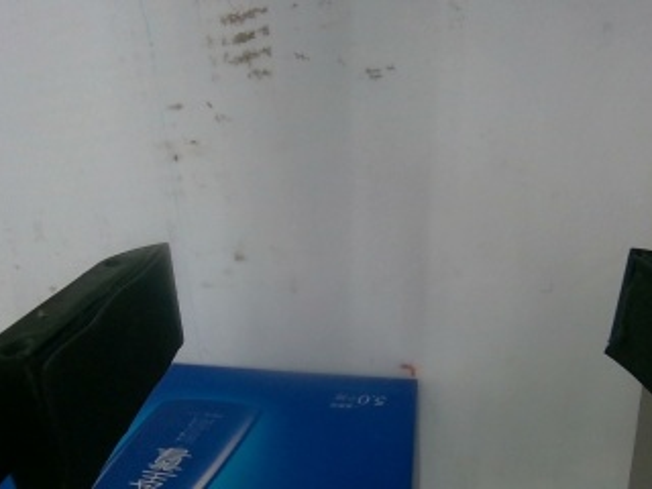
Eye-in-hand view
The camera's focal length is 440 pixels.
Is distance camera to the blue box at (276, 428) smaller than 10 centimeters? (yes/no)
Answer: no
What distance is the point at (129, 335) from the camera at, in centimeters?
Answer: The point at (129, 335) lies at roughly 7.7 centimeters from the camera.
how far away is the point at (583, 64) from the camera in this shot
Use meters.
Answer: The camera sees the point at (583, 64) at a depth of 0.226 meters.
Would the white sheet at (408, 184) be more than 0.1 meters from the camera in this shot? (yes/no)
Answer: yes
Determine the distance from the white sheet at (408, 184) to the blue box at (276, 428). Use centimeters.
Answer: Measured point to point, the white sheet at (408, 184) and the blue box at (276, 428) are 16.0 centimeters apart.
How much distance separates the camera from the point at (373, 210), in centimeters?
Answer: The distance between the lens and the point at (373, 210) is 27.0 centimeters.
